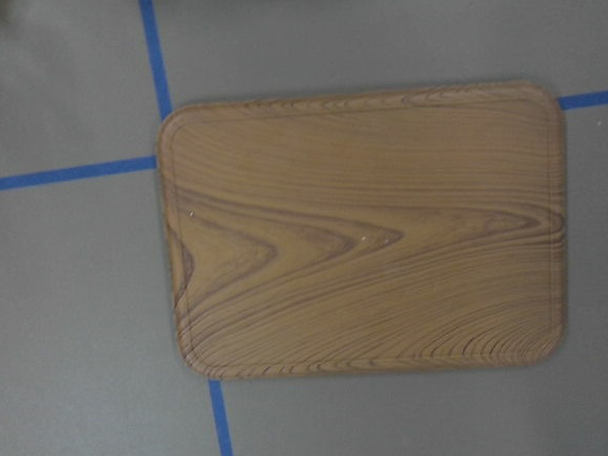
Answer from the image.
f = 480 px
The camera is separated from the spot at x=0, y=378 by 0.398 m.
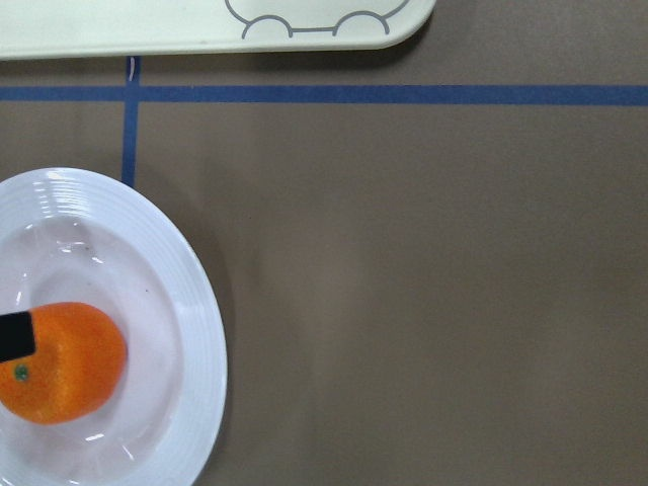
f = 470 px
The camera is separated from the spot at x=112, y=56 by 0.305 m.
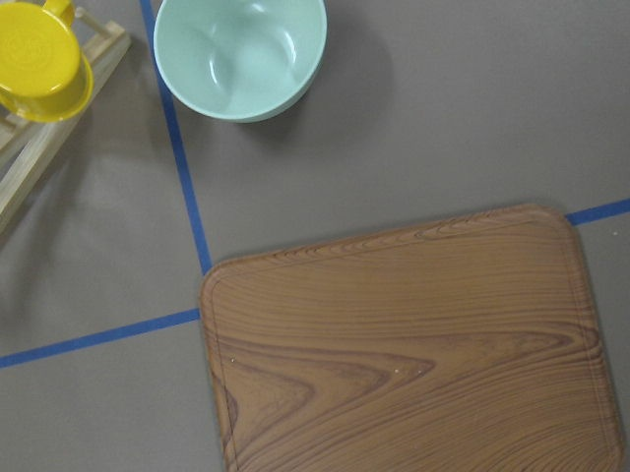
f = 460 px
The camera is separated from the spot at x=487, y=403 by 0.343 m.
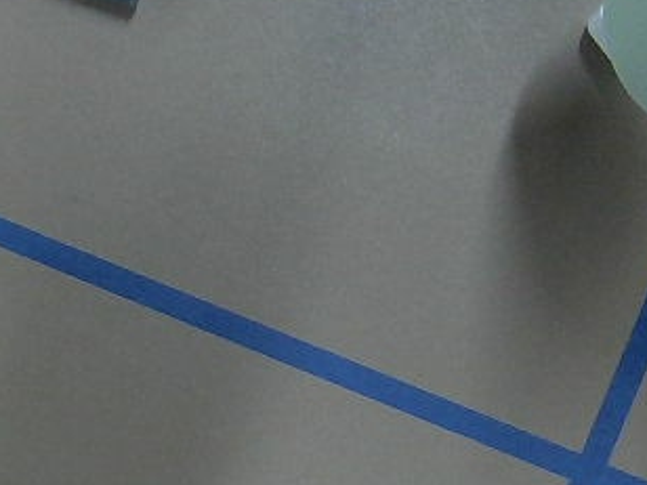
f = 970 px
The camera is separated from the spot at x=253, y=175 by 0.352 m.
